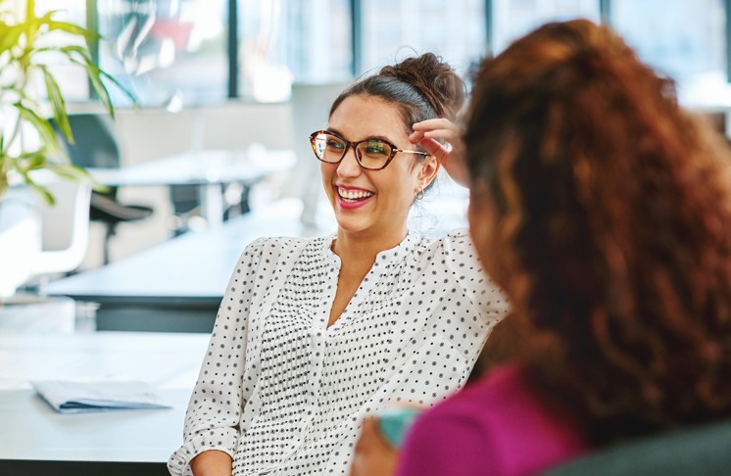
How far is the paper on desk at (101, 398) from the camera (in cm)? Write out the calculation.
Edge pixels: (39, 396), (159, 396)
True size ≈ 22.3 cm
Apparent size = 159 − 39 = 120 px
Focal length ≈ 1050 px
Distance = focal length × true size ÷ apparent size = 1050 × 22.3 ÷ 120 = 195.1 cm
